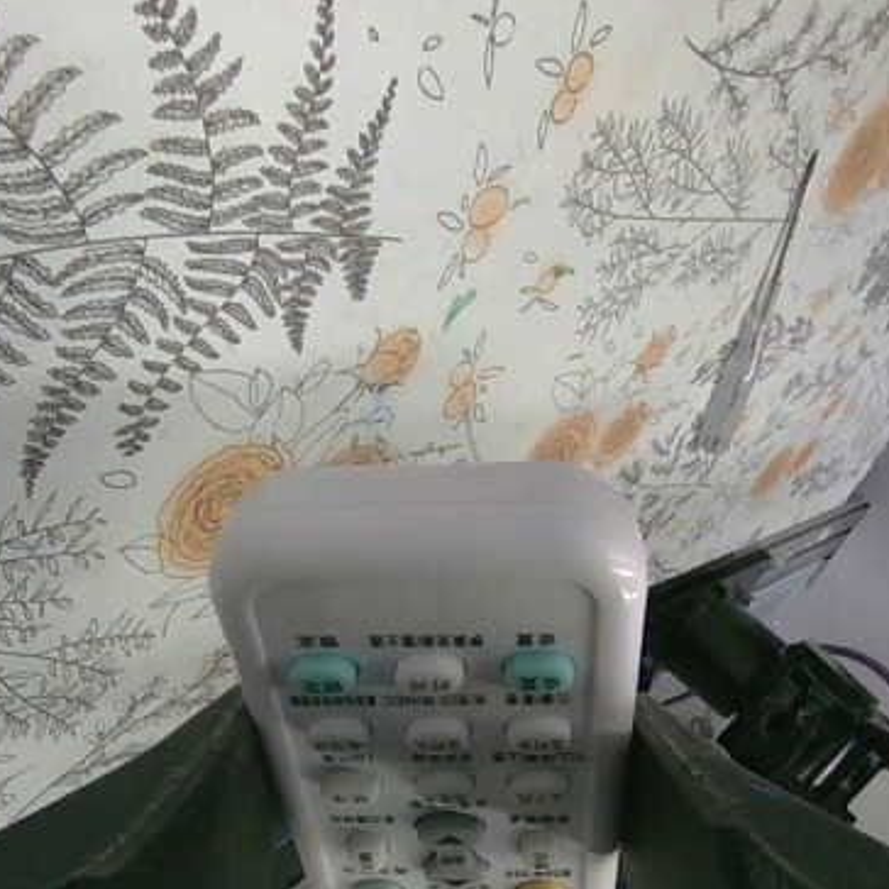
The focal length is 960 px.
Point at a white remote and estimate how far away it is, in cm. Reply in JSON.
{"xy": [431, 621], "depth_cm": 10.5}
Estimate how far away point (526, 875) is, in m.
0.14
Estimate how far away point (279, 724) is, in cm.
11.9
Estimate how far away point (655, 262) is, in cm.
30.7
